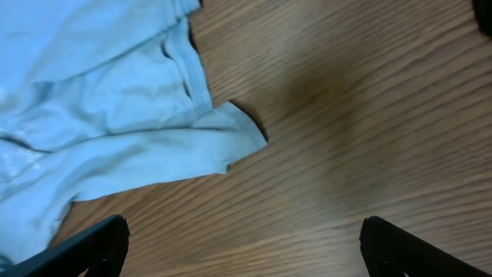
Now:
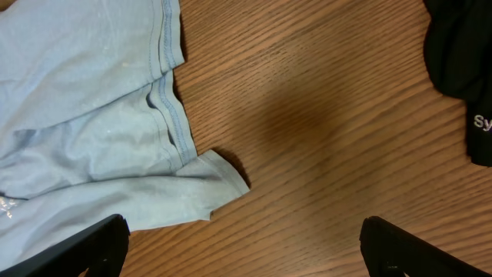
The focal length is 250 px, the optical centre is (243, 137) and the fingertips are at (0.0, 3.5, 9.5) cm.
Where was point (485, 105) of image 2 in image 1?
out of view
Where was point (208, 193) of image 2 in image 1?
[225, 145]
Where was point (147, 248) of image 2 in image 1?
[166, 200]
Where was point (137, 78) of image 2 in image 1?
[151, 26]
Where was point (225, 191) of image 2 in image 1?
[242, 144]
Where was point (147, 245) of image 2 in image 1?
[166, 197]
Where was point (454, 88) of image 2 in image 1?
out of view
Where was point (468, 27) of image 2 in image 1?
out of view
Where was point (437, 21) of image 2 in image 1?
out of view
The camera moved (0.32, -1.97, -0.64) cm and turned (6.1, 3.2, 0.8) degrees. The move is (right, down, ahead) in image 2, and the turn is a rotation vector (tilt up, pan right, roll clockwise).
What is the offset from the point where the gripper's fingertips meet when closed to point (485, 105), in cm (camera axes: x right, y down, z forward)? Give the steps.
Same point in image 1: out of view, so can't triangulate
Estimated depth: about 18.3 cm
Right of the camera: about 17.9 cm
Down from the camera: about -2.3 cm
Offset = (right, down, depth) - fingertips = (17.9, -2.3, 18.3) - (0.0, 3.5, 9.5) = (17.9, -5.8, 8.8) cm
Would the fingertips close on that exact spot? no
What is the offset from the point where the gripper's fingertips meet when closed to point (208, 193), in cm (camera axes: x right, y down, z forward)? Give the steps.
Same point in image 1: (225, 145)
Lens distortion: small
Without the rotation = (225, 145) rotated by (-6.1, -3.2, -0.8) degrees = (211, 172)
Shift in y = 172 - 193 = -21 px
Pixels from centre = 172 - 137 = 35 px
Depth = (focal length * move down - pixels from centre * move ahead) / shift = (250 * (-1.97) - 35 * (-0.64)) / (-21) = (-492.5 - (-22.4)) / (-21) = -470.1 / (-21) = 22.4 cm
Right of the camera = (x - centre x) * depth / focal length = (208 - 243) * 22.4 / 250 = -3.1 cm
Down from the camera = (y - centre y) * depth / focal length = (193 - 137) * 22.4 / 250 = 5.0 cm
Offset = (right, down, depth) - fingertips = (-3.1, 5.0, 22.4) - (0.0, 3.5, 9.5) = (-3.1, 1.5, 12.9) cm
Would the fingertips close on that exact spot? no
